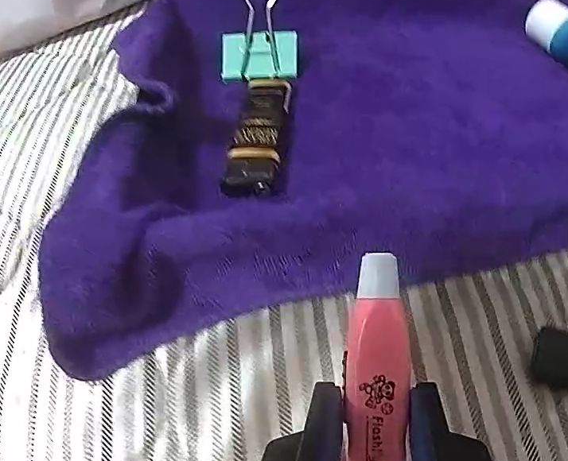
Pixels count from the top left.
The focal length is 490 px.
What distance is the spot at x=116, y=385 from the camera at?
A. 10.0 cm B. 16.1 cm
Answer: B
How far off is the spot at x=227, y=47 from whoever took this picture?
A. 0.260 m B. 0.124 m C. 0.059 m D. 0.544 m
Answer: A
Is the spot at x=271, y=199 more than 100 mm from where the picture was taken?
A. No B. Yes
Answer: B
